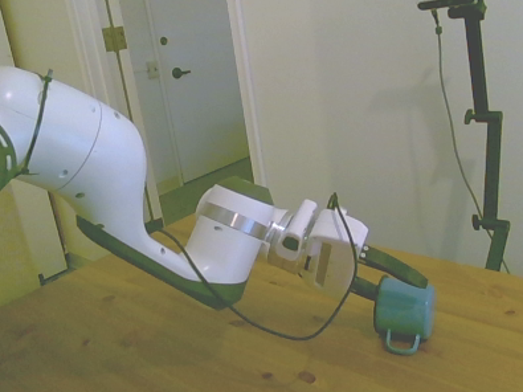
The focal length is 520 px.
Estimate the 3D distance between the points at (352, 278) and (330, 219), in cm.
15.4
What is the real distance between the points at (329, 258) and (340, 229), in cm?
7.2
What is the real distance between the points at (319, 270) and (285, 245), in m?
0.088
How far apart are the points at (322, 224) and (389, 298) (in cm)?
17.8
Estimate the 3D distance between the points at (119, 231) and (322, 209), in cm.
28.1
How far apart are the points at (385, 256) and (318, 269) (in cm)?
11.7
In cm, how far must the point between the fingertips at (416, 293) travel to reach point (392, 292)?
4.8
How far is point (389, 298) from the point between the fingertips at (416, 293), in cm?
4.8
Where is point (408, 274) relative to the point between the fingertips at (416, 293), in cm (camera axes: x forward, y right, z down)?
-3.4, -2.0, -3.5
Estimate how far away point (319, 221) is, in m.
0.716
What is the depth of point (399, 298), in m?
0.785
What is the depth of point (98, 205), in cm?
56.1
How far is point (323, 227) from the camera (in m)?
0.707
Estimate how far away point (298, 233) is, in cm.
71.2
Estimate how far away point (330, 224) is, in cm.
70.8
